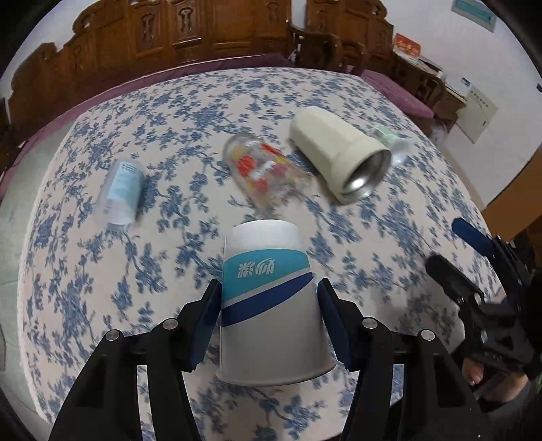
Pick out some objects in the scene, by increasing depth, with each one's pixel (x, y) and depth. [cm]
cream cylindrical cup: [272, 332]; 8.6 cm
cream cylindrical cup: [352, 163]; 19.6 cm
clear plastic cup: [267, 176]; 19.8 cm
purple seat cushion: [407, 103]; 75.1 cm

